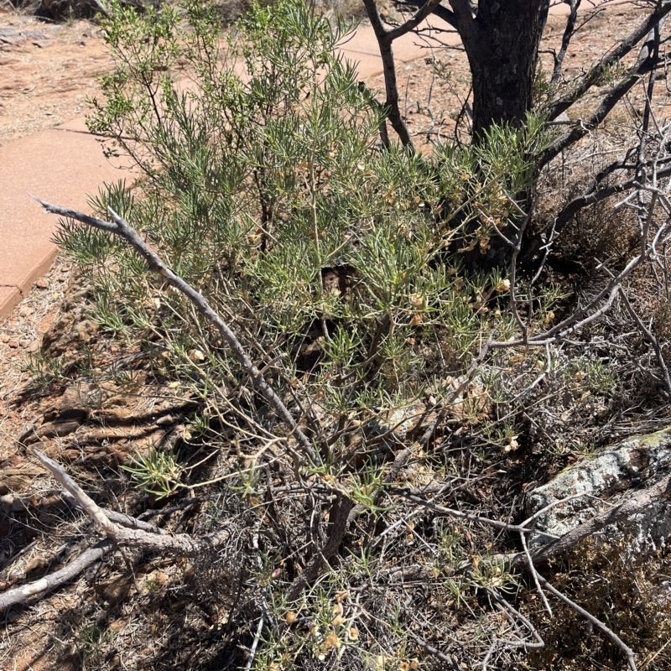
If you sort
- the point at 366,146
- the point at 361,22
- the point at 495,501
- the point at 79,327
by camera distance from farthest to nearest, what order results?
the point at 361,22 → the point at 79,327 → the point at 495,501 → the point at 366,146

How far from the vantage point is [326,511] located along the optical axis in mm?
2729

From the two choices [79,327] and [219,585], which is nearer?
[219,585]

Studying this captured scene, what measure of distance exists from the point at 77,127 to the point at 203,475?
4.48 meters

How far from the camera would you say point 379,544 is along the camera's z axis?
2.53 meters

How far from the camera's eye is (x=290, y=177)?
2.11 meters

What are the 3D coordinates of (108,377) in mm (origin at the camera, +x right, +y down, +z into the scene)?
(-783, 143, 2152)

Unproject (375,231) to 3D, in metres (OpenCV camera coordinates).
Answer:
(0.12, -0.32, 1.93)

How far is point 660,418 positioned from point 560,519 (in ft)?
2.28

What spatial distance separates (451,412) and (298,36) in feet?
4.92

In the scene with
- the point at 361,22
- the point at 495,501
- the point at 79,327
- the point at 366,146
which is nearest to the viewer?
the point at 366,146

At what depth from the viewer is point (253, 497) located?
73.5 inches

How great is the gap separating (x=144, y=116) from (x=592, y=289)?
89.4 inches

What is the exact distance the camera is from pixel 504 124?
286 centimetres

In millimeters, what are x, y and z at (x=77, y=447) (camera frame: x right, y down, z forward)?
(-1277, 554, 3090)

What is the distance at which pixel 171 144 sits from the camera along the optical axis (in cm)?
217

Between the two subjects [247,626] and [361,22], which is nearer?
[247,626]

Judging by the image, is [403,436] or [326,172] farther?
[326,172]

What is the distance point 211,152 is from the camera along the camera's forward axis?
218 cm

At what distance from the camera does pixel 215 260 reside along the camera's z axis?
204cm

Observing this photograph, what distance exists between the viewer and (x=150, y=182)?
9.15ft

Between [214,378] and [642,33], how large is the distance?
252cm

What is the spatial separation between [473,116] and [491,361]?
132 centimetres
